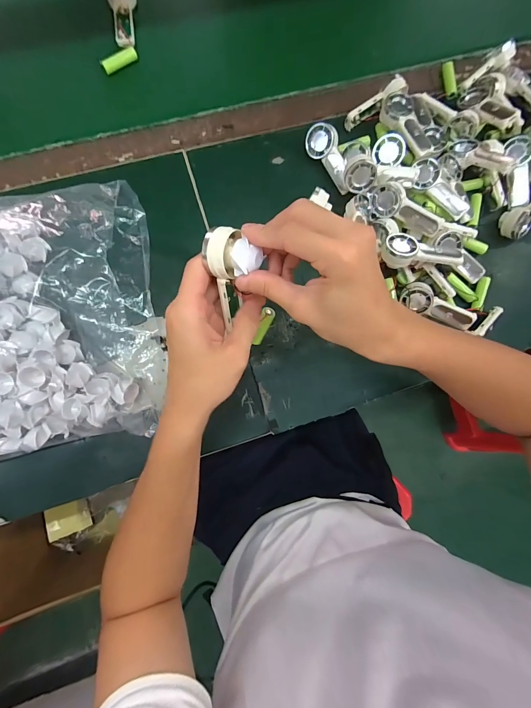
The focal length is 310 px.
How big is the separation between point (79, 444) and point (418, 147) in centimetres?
56.0

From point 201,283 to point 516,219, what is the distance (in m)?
0.432

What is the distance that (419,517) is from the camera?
89.9 centimetres

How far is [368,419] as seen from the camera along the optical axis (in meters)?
1.005

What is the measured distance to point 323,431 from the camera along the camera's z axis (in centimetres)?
48.0

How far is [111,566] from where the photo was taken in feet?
0.960

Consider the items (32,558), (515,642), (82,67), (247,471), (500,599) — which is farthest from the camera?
(32,558)

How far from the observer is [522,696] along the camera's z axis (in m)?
0.184

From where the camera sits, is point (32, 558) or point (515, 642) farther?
point (32, 558)

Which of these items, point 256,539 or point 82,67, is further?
point 82,67

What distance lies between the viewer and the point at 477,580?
0.278m

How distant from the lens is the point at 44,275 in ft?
1.205

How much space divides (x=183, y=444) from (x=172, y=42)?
0.761m

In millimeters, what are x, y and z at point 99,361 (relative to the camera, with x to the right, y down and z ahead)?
(-205, 9, 378)

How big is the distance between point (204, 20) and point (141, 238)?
519 millimetres

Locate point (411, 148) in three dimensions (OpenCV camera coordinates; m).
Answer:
(0.191, -0.270, 0.403)

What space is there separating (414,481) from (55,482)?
0.935m

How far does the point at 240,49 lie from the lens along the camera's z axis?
0.615 meters

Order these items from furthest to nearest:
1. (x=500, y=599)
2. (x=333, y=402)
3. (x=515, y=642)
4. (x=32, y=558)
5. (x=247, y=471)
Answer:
1. (x=32, y=558)
2. (x=247, y=471)
3. (x=333, y=402)
4. (x=500, y=599)
5. (x=515, y=642)

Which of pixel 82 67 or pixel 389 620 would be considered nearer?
pixel 389 620

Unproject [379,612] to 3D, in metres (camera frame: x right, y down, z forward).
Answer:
(0.100, 0.227, 0.270)

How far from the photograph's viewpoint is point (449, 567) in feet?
0.986

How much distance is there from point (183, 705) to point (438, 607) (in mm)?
212
